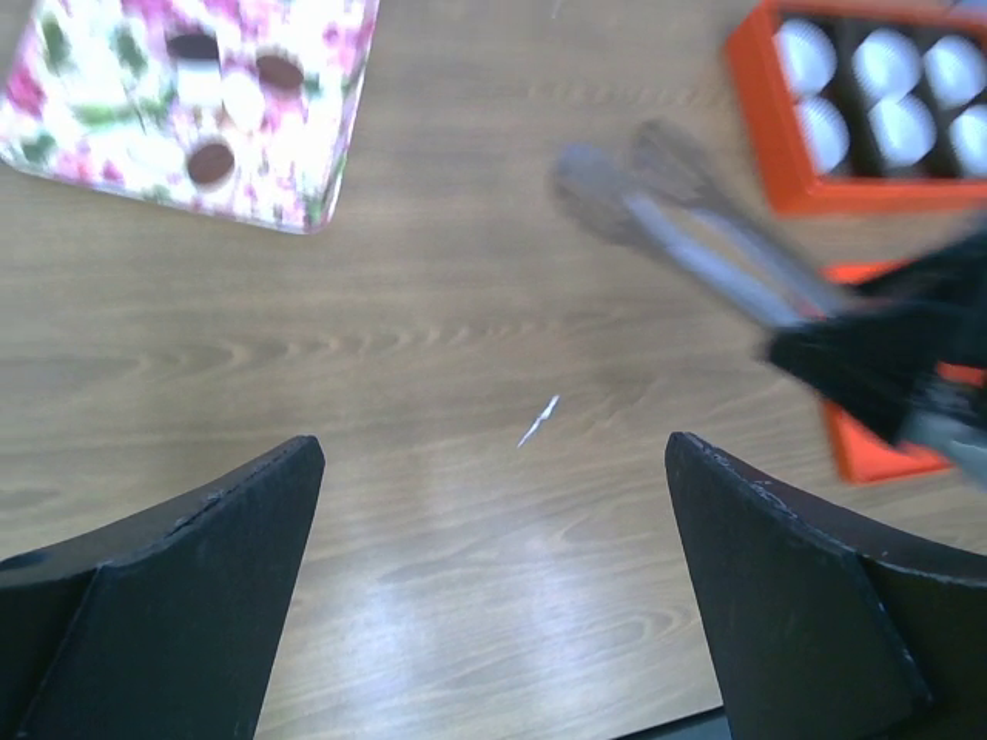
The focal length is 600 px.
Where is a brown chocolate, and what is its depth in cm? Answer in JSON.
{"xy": [210, 162], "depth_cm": 41.9}
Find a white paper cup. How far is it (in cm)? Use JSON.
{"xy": [902, 124], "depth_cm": 60.0}
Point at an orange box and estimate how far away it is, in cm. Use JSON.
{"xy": [796, 191], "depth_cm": 53.0}
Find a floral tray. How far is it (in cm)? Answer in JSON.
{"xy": [204, 107], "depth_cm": 42.5}
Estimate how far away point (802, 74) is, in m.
0.58
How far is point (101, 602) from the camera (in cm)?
6.9
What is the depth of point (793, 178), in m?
0.53
